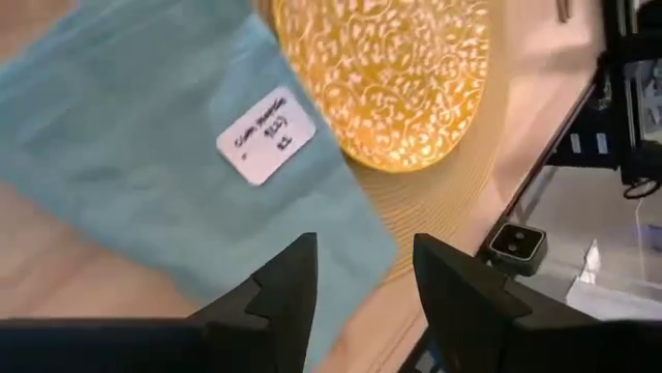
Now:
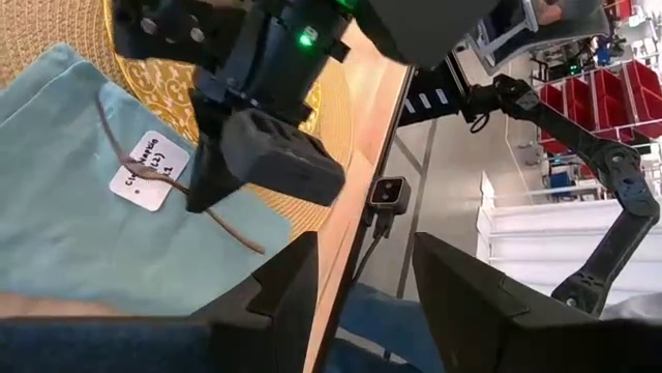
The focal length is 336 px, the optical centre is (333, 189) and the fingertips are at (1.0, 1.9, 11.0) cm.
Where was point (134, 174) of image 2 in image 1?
[247, 135]
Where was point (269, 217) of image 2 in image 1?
[372, 224]
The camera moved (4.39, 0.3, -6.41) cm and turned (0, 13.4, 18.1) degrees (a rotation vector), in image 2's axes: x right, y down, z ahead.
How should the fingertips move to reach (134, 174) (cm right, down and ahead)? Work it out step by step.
Match in image 1: (247, 135)
Lens distortion: small, but there's too little parallax to triangulate reliably
Depth ≈ 23.8 cm
Right of the camera = (x - centre x) * depth / focal length = (134 - 333) * 23.8 / 336 = -14.1 cm
Down from the camera = (y - centre y) * depth / focal length = (174 - 189) * 23.8 / 336 = -1.1 cm
Offset = (right, down, depth) - fingertips = (-14.1, -1.1, 23.8) - (1.0, 1.9, 11.0) = (-15.1, -3.0, 12.8) cm
If I closed now, would that point be between the fingertips? no
